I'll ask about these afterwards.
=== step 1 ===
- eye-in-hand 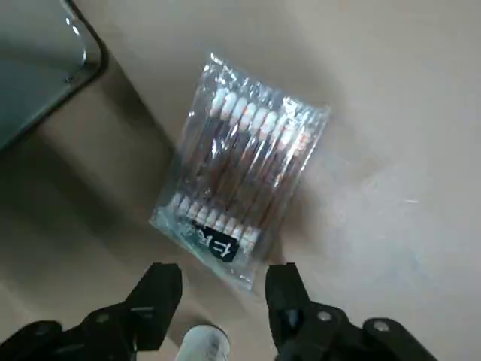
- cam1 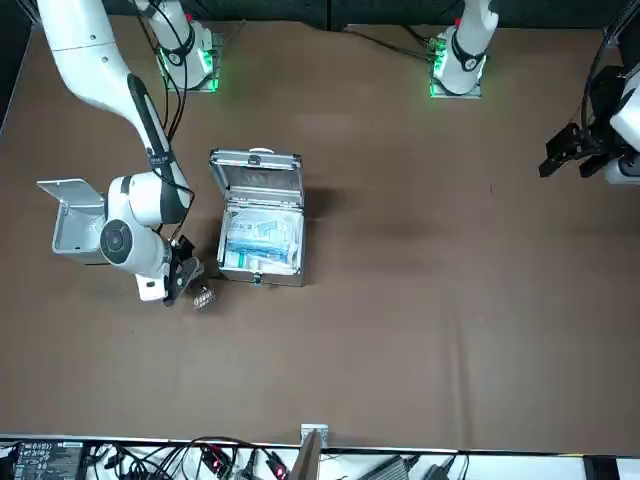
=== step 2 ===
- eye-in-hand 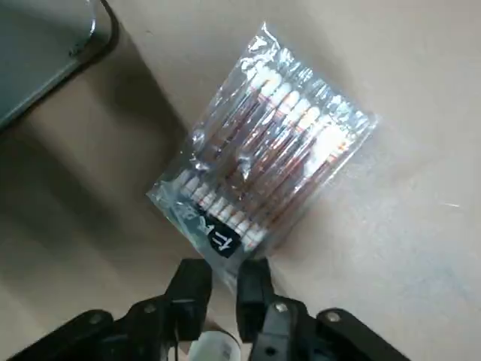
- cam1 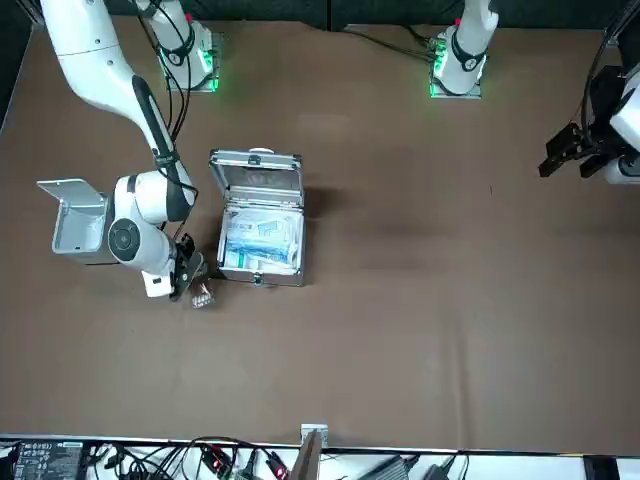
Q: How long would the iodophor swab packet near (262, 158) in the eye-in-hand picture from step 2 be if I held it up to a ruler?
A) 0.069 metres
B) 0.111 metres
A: B
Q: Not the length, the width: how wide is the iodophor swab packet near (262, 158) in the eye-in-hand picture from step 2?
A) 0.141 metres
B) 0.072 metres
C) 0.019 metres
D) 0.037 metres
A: B
